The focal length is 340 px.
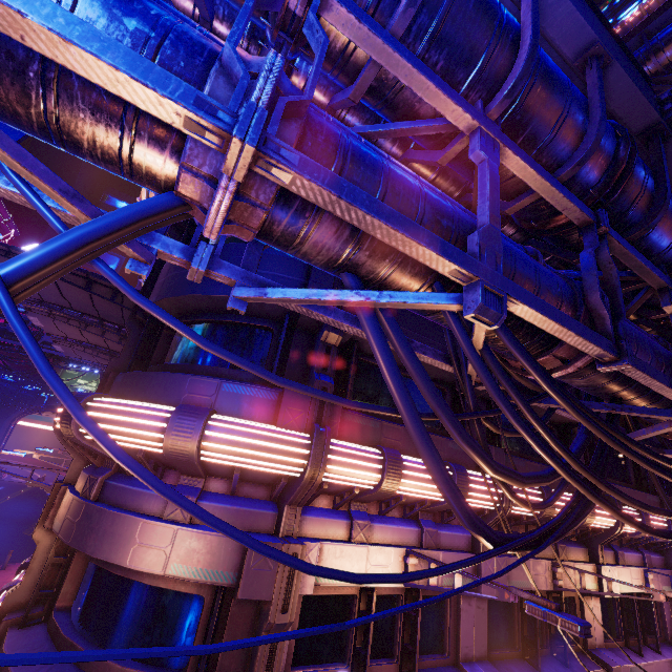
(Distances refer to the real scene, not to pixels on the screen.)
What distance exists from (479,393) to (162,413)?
7.89 metres

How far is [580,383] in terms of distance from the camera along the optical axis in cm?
562

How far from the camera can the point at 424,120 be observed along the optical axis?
4.44 metres

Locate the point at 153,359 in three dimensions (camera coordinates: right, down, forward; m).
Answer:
(-4.36, 0.57, 8.05)

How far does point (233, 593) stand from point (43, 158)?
89.2 metres

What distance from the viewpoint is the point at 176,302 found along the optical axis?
7.39 metres

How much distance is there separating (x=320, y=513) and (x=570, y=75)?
8590 mm

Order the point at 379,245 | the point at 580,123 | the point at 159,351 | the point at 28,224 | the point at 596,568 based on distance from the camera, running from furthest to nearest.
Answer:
the point at 28,224, the point at 596,568, the point at 159,351, the point at 580,123, the point at 379,245

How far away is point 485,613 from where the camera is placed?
7.83 m

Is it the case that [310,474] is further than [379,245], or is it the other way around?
[310,474]

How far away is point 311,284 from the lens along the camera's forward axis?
22.6 ft

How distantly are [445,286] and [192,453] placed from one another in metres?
4.42

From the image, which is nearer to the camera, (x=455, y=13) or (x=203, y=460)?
(x=455, y=13)

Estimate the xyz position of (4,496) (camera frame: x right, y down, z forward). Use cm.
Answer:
(-4082, 1973, 4141)

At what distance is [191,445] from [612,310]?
258 inches

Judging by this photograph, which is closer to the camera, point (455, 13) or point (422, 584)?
point (455, 13)

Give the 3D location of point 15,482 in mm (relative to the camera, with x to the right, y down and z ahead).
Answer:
(-49017, 22383, 51344)

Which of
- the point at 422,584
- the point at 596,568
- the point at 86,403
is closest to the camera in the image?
the point at 86,403

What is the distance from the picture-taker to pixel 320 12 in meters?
3.27

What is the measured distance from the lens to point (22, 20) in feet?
5.82

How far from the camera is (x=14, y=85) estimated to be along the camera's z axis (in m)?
2.31

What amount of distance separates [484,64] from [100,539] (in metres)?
8.56

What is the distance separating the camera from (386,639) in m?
6.82
